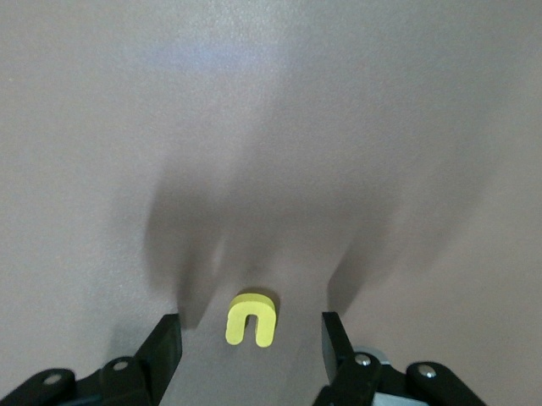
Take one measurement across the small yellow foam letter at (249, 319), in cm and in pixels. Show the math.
True span ≈ 2.3 cm
Opposite edges: (227, 317), (275, 323)
Span in pixels = √((275 - 227)² + (323 - 317)²) = 48 px
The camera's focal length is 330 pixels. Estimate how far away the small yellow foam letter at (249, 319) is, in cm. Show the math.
Distance from the camera = focal length · true span / span in pixels = 330 · 2.3 / 48 = 15.8 cm
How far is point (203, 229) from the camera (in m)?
0.15
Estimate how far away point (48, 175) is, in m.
0.14
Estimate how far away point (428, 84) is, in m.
0.14
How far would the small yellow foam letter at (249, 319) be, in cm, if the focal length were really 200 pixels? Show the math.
Distance from the camera = focal length · true span / span in pixels = 200 · 2.3 / 48 = 9.6 cm
